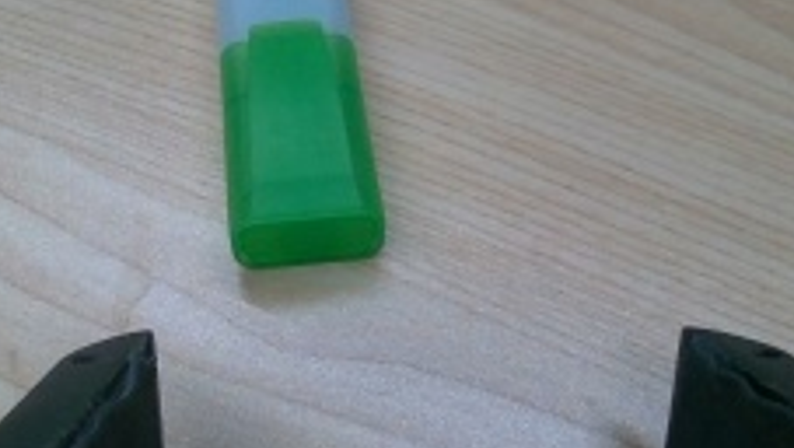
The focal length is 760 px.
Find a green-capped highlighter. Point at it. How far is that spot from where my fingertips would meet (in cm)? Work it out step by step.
Where the fingertips would meet: at (408, 365), depth ≈ 11.2 cm
Green-capped highlighter: at (302, 159), depth ≈ 11.9 cm
Ahead = object depth − fingertip depth = 11.9 − 11.2 = 0.7 cm
Right of the fingertips ≈ -1.6 cm
Down from the fingertips ≈ -3.2 cm
Straight-line distance = √(ahead² + right² + down²) = √(0.7² + (-1.6)² + (-3.2)²) = 3.6 cm
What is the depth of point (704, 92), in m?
0.15
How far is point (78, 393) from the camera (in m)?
0.07
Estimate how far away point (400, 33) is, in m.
0.15
